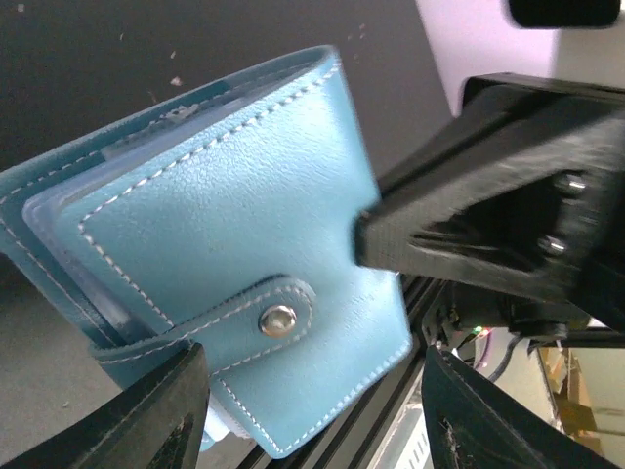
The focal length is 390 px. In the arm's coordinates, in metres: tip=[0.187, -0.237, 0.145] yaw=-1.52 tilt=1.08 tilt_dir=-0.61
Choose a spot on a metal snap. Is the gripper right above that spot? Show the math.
Metal snap: pixel (278, 319)
Where the gripper would land: (279, 369)
Offset right in the image ≈ -0.007 m
Offset up in the image ≈ 0.011 m
Image right, in the arm's axes = (cos(yaw), sin(yaw)) = (cos(-1.52), sin(-1.52)) = (0.051, -0.999)
Image up, in the arm's axes = (-sin(yaw), cos(yaw)) = (0.999, 0.051)
Move = offset right × image right + offset up × image up = -0.007 × (0.051, -0.999) + 0.011 × (0.999, 0.051) = (0.011, 0.008) m
Goal = tip + move = (0.187, -0.237) + (0.011, 0.008) = (0.198, -0.229) m
Distance to move = √(0.011² + 0.008²) = 0.014 m
Lined up (within 0.02 m)? 0.014 < 0.02, so yes
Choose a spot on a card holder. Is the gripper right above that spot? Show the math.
Card holder: pixel (225, 215)
Where the gripper would land: (279, 369)
Offset right in the image ≈ -0.031 m
Offset up in the image ≈ 0.032 m
Image right, in the arm's axes = (cos(yaw), sin(yaw)) = (cos(-1.52), sin(-1.52)) = (0.051, -0.999)
Image up, in the arm's axes = (-sin(yaw), cos(yaw)) = (0.999, 0.051)
Move = offset right × image right + offset up × image up = -0.031 × (0.051, -0.999) + 0.032 × (0.999, 0.051) = (0.030, 0.033) m
Goal = tip + move = (0.187, -0.237) + (0.030, 0.033) = (0.217, -0.204) m
Distance to move = √(0.030² + 0.033²) = 0.045 m
Lined up (within 0.02 m)? 0.045 ≥ 0.02, so no
